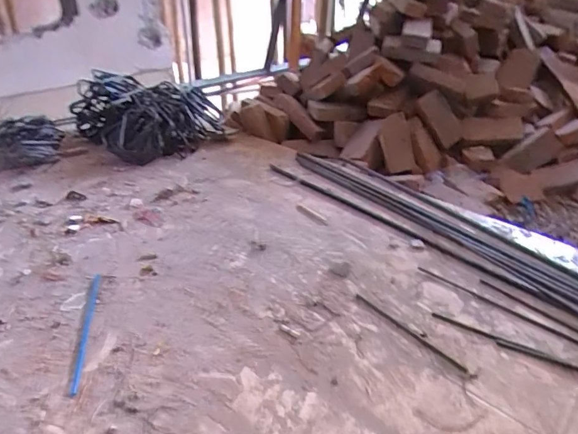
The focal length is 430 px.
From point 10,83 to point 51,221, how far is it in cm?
54.6

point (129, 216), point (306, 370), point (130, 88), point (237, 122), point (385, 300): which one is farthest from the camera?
point (237, 122)

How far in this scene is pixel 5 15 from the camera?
1.997m

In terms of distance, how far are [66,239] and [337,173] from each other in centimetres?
67.9

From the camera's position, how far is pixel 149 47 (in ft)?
4.826

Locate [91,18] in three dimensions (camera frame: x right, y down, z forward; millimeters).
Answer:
(-609, -611, 1335)

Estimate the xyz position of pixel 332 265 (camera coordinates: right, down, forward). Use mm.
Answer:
(86, 94, 849)

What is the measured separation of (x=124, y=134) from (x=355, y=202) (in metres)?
0.678

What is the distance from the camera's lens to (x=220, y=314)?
0.733 metres

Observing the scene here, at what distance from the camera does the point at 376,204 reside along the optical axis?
1.037 m

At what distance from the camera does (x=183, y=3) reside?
6.891 feet

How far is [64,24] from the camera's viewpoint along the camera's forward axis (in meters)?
1.258

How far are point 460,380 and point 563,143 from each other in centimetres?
94.1

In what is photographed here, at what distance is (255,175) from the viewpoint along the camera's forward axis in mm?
1174

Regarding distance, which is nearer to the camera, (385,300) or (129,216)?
(385,300)

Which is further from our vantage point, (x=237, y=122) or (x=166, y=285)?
(x=237, y=122)

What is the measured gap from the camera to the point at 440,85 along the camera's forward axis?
1.254m

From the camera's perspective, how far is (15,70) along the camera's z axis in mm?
1244

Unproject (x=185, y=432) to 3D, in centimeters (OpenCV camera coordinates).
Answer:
(-13.3, 27.4, 55.0)

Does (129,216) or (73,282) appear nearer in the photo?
(73,282)

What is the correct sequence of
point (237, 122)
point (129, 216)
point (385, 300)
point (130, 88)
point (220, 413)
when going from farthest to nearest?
point (237, 122), point (130, 88), point (129, 216), point (385, 300), point (220, 413)

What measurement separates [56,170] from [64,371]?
667 mm

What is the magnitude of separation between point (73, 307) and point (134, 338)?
0.142 m
